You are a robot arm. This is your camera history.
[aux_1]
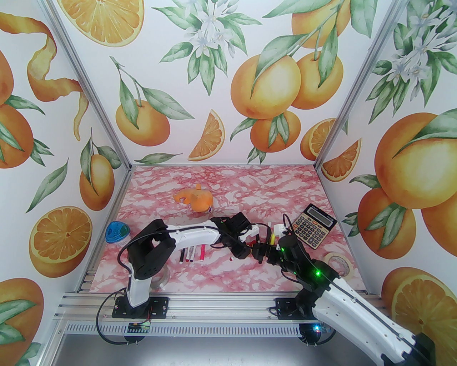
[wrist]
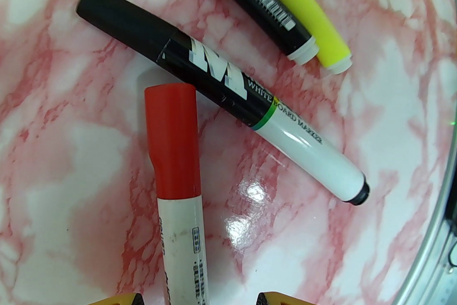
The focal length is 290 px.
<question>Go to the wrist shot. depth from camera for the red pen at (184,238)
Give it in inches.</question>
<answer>3.7 inches</answer>
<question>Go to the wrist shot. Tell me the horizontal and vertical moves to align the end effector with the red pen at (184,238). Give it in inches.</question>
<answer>0.0 inches to the right and 0.7 inches up</answer>
